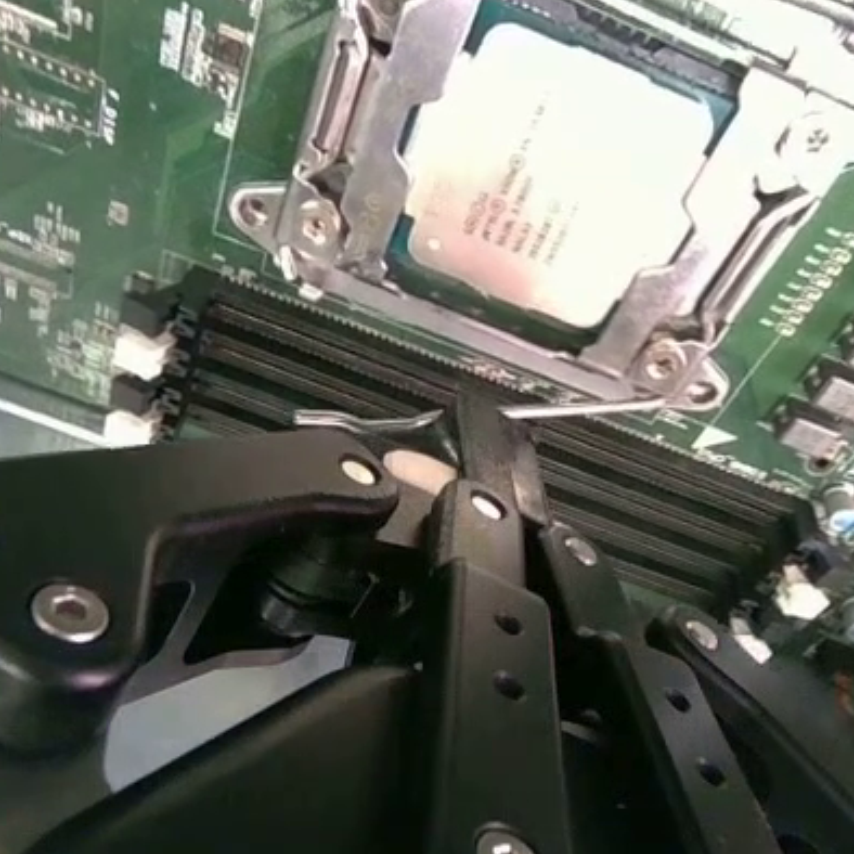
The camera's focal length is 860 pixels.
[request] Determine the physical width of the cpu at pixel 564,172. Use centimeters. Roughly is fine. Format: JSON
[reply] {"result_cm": 5}
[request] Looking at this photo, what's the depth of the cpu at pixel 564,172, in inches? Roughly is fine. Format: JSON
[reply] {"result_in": 6}
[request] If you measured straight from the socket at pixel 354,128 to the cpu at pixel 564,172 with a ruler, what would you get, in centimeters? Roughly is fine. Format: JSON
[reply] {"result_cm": 4}
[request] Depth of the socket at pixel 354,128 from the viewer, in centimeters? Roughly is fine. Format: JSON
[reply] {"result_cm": 14}
